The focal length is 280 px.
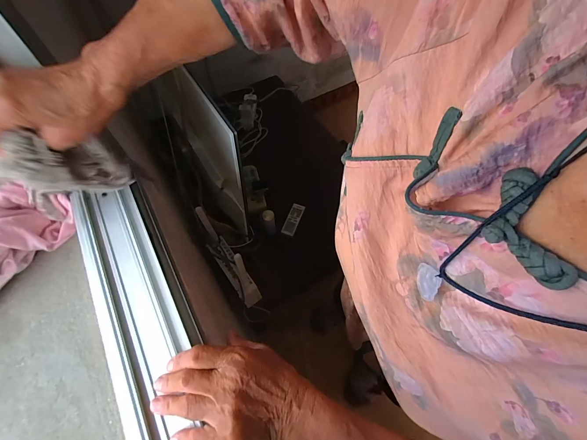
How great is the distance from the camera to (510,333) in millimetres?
167

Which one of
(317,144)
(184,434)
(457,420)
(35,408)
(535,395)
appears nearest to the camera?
(535,395)

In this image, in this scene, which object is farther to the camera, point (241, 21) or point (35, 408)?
point (35, 408)

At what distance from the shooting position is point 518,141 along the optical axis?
13.8 centimetres

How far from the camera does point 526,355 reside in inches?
6.42

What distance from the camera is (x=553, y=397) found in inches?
6.52

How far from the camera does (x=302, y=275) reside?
1081 millimetres

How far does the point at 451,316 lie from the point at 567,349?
0.067 m

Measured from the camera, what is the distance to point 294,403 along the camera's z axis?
27.0cm

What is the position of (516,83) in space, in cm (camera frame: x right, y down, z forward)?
(11.8, -7.2, 14.8)

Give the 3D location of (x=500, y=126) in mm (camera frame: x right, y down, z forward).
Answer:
(115, -52, 156)

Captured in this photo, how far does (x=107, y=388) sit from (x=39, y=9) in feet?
3.317

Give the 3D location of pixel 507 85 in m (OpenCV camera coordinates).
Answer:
(0.114, -0.071, 0.149)

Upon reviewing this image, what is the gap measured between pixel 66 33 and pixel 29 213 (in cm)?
75.6

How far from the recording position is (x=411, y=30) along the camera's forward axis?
185 millimetres

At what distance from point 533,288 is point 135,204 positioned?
1.394 feet

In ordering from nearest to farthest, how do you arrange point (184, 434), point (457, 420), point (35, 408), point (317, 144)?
point (457, 420)
point (184, 434)
point (35, 408)
point (317, 144)

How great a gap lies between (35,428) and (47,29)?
100.1cm

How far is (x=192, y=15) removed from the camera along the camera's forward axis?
10.05 inches

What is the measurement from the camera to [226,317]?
658 mm

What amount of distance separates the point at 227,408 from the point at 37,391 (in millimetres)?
253

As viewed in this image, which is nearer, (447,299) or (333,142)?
(447,299)

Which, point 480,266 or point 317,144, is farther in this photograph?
point 317,144
